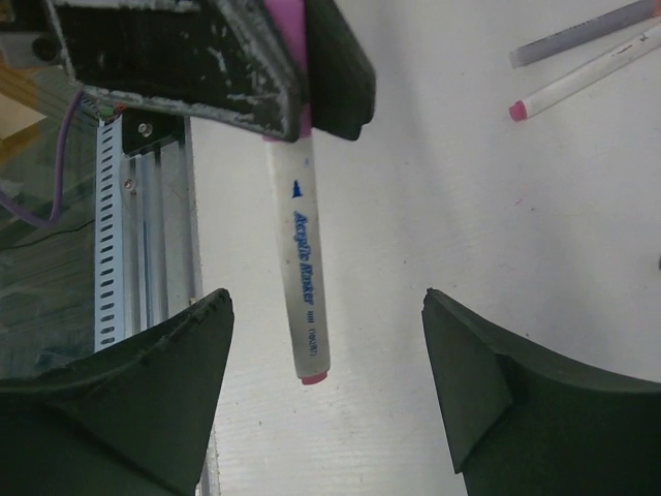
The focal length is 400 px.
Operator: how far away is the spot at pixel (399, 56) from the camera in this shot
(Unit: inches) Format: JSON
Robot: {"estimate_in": 12.1}
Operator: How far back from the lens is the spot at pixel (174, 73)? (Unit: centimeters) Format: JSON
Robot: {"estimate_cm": 10.4}
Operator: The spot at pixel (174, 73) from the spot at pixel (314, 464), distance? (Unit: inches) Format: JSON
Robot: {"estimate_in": 9.9}
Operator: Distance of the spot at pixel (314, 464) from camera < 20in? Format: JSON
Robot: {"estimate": true}
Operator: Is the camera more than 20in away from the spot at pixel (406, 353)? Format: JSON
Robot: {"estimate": false}
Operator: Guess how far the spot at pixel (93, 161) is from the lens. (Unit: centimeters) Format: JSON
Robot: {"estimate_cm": 42.4}
